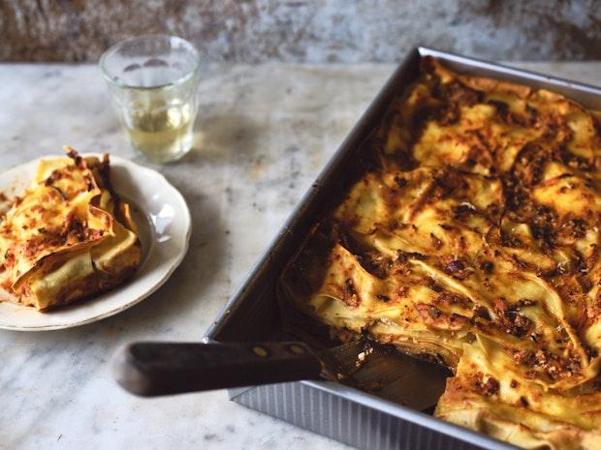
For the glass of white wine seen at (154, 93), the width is 7.3cm.
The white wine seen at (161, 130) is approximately 5.7cm in width.
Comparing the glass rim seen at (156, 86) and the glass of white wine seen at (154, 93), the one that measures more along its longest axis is the glass of white wine.
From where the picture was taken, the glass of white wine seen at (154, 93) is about 94.8cm away.
